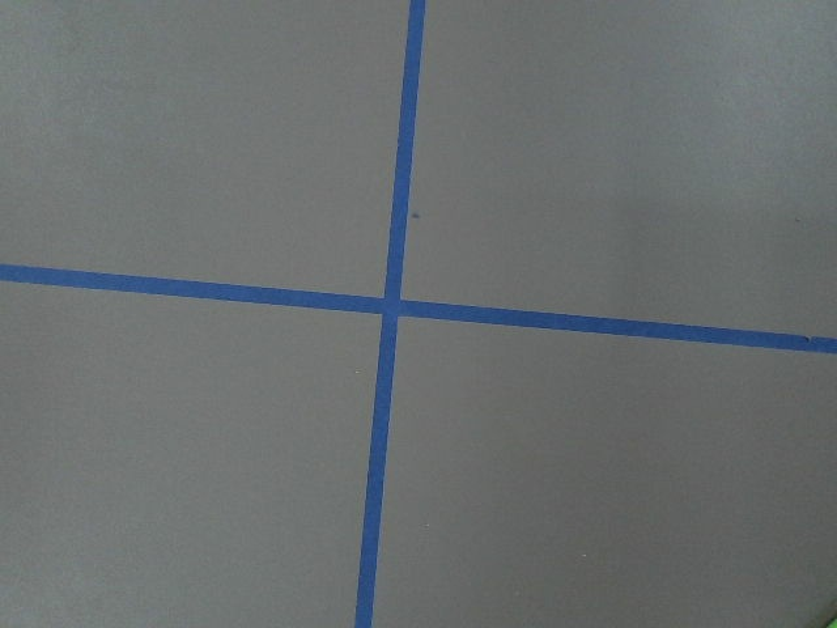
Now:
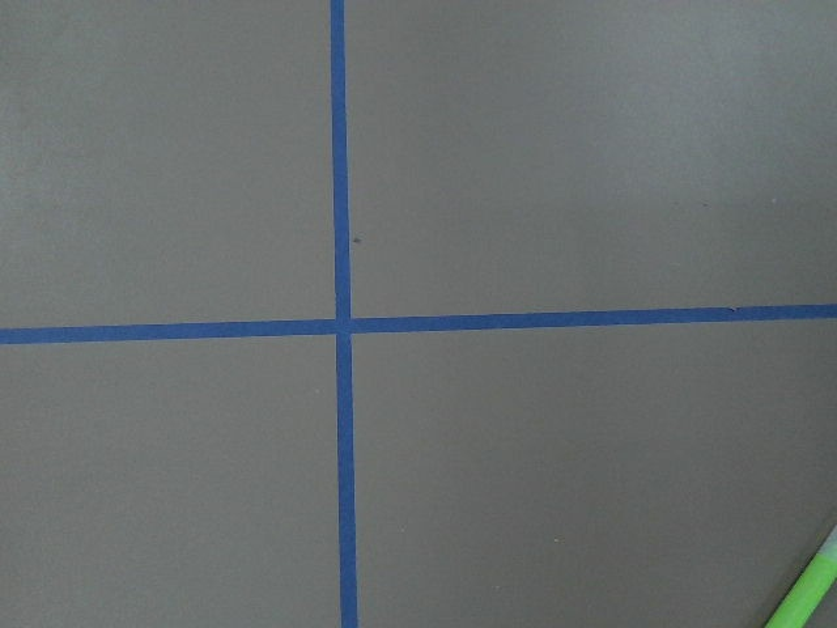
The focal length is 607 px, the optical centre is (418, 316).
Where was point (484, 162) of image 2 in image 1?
[563, 145]
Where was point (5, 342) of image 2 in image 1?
[40, 281]
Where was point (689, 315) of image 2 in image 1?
[761, 340]
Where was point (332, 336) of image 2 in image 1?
[378, 316]
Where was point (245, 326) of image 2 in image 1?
[288, 294]
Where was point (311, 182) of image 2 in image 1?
[374, 146]
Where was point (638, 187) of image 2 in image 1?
[728, 192]
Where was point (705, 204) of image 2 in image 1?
[798, 220]
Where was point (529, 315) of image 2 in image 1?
[588, 319]
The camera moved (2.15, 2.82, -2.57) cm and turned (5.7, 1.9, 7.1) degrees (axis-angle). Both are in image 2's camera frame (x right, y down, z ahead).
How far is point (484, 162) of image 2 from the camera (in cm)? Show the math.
Match in image 1: (563, 145)
Lens distortion: small
Without the rotation = (563, 145) rotated by (-5.7, -1.9, -7.1) degrees = (521, 195)
Shift in x = 521 − 484 = 37 px
Pixels from centre = 521 − 418 = 103 px
Depth = (focal length × move right − pixels from centre × move ahead) ÷ shift = (607 × 2.15 − 103 × (-2.57)) ÷ 37 = (1305.05 − (-264.71)) ÷ 37 = 1569.76 ÷ 37 = 42.4 cm
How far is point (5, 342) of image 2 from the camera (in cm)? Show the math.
Match in image 1: (40, 281)
Lens distortion: small
Without the rotation = (40, 281) rotated by (-5.7, -1.9, -7.1) degrees = (13, 391)
Shift in y = 391 − 342 = 49 px
Pixels from centre = 391 − 316 = 75 px
Depth = (focal length × move down − pixels from centre × move ahead) ÷ shift = (607 × 2.82 − 75 × (-2.57)) ÷ 49 = (1711.74 − (-192.75)) ÷ 49 = 1904.49 ÷ 49 = 38.9 cm
